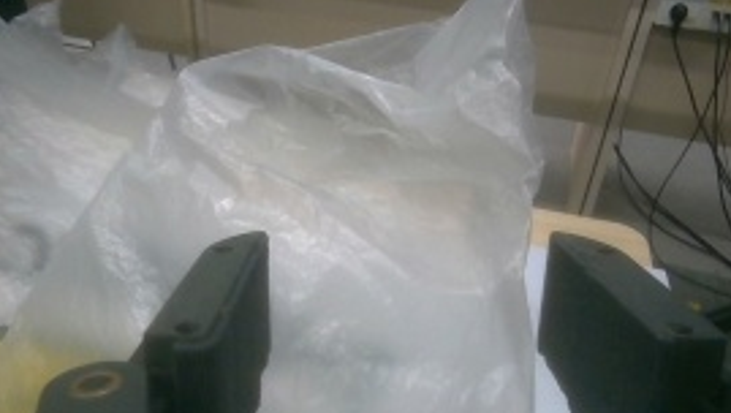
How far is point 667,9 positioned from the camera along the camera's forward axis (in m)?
1.423

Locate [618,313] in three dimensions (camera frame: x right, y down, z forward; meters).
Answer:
(0.034, 0.015, 0.080)

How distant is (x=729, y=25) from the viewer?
138.1 centimetres

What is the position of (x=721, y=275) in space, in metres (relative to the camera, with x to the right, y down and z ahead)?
(0.958, 0.188, 1.590)

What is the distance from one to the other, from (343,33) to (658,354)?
171.4cm

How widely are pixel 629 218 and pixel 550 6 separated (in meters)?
0.733

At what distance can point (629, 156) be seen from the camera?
1.834 metres

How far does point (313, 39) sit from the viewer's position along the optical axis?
1740mm

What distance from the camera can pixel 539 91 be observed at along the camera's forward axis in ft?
5.342

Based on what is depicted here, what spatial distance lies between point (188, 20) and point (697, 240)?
1.635 m

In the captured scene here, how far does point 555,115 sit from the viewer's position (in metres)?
1.651

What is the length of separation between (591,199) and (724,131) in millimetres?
378

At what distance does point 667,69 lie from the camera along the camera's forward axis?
1.480 metres

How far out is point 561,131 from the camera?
98.30 inches

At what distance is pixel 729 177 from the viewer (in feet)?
4.896

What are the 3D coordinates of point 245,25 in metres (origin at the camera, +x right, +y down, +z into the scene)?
(-0.355, -0.533, 1.769)
